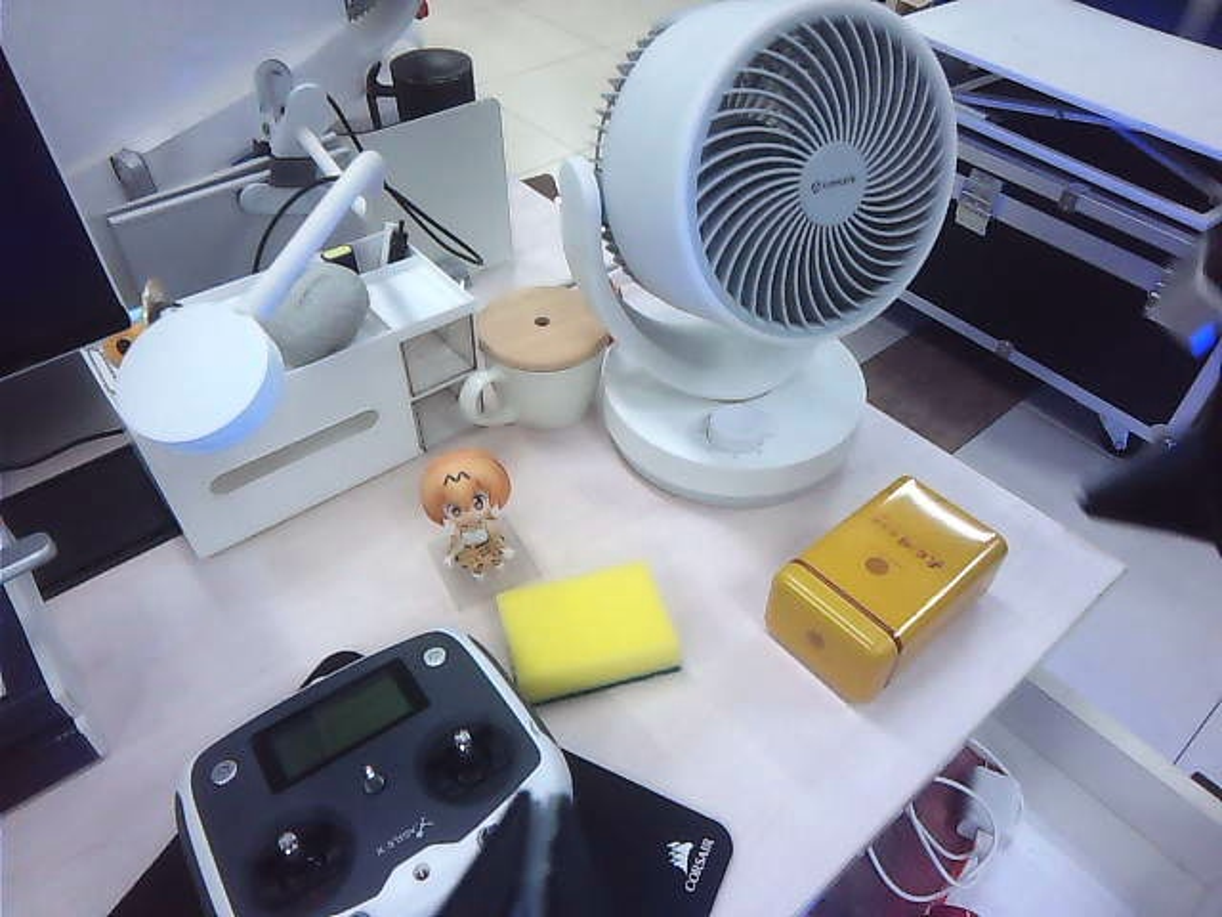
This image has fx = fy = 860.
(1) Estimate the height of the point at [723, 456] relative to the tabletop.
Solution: It's 49 mm up.
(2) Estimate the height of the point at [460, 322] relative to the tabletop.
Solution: Its height is 104 mm.
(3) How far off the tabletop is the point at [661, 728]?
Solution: It's 0 mm up.
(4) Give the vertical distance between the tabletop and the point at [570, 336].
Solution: Its height is 79 mm.
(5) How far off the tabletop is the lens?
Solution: The camera is at 481 mm.
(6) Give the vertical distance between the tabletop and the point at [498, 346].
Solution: Its height is 78 mm.
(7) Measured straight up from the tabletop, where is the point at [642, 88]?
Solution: It's 284 mm up.
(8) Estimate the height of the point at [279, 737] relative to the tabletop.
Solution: It's 49 mm up.
